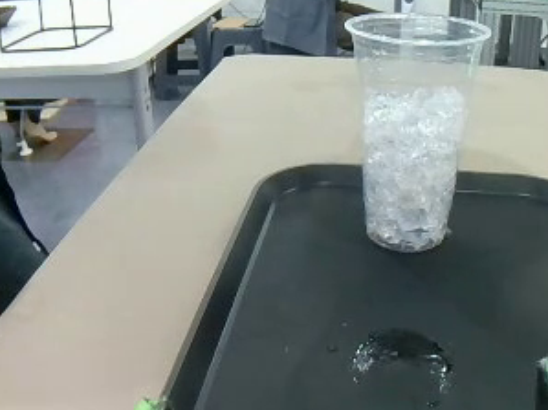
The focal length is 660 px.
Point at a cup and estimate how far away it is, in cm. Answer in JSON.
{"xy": [418, 61], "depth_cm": 37.5}
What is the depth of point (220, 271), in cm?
39.7
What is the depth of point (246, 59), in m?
0.869
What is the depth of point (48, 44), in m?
0.939
